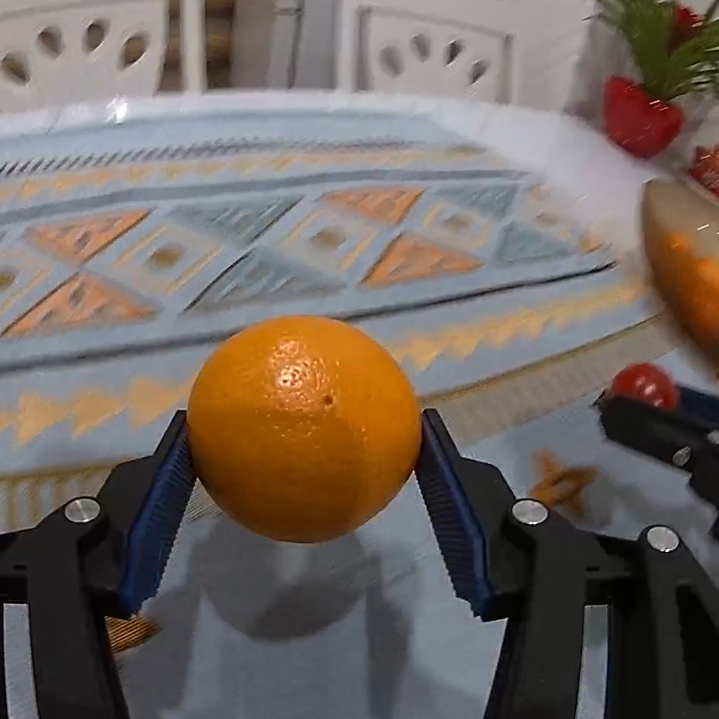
Width-wise, the orange @ <304, 427> comes in at 55 mm.
Along the camera's viewing axis, the tablecloth @ <71, 270> is 249 mm out.
